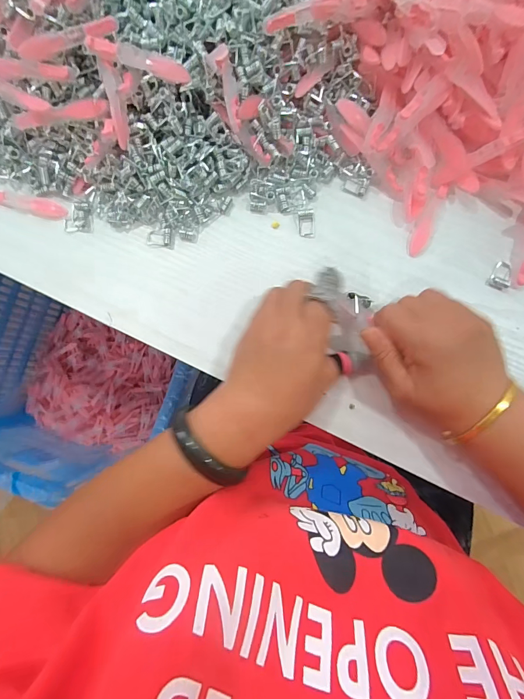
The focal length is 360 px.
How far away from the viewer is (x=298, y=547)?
0.713 feet

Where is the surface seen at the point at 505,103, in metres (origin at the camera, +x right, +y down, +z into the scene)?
(0.191, -0.193, 0.280)

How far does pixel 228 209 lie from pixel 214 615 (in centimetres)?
29.7

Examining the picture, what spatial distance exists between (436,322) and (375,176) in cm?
14.9

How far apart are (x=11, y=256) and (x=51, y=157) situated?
0.309ft

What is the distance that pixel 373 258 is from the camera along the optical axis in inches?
12.54

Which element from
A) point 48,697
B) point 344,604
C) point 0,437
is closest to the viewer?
point 48,697

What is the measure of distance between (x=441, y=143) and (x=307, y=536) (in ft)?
1.072

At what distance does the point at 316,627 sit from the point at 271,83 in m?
0.386

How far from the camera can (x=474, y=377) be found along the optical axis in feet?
0.817

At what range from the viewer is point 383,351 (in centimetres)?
27.2

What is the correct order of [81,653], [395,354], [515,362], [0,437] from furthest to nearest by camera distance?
[0,437] → [515,362] → [395,354] → [81,653]

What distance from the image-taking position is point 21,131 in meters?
0.312

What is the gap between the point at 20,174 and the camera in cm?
32.7

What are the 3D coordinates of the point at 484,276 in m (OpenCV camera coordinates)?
(0.196, -0.064, 0.313)

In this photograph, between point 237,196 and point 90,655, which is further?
point 237,196

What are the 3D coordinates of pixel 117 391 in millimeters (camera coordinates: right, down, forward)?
(-384, 111, 949)

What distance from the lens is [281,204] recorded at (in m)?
0.322

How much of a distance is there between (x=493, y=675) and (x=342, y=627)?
2.91 inches

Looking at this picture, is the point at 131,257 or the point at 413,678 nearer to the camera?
the point at 413,678

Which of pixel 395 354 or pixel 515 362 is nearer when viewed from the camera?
pixel 395 354

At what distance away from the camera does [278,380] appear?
25.3 centimetres

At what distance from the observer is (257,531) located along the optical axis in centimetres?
22.4
